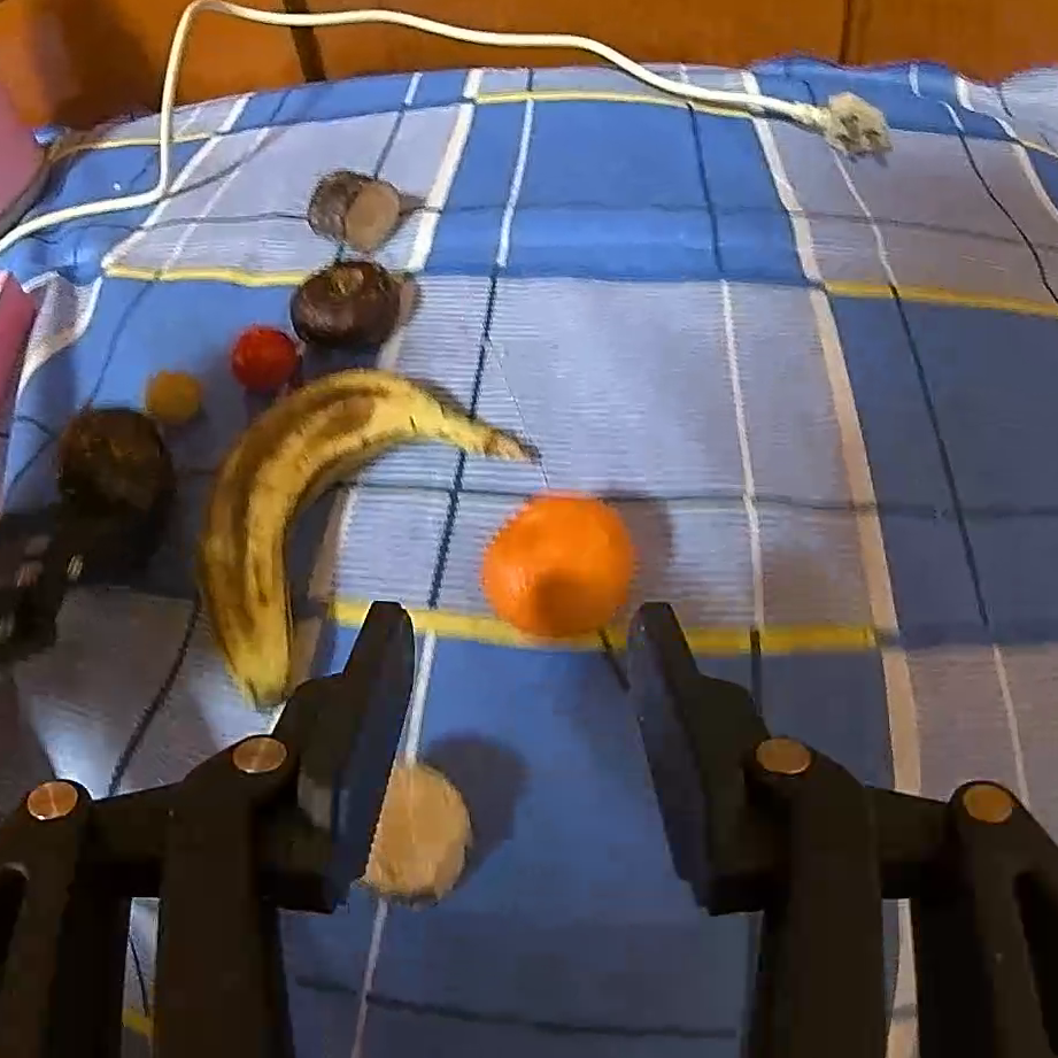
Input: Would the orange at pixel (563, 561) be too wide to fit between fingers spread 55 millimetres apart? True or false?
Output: False.
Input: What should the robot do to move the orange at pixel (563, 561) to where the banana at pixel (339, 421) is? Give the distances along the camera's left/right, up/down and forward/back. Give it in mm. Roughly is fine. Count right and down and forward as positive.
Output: -70, -36, +52
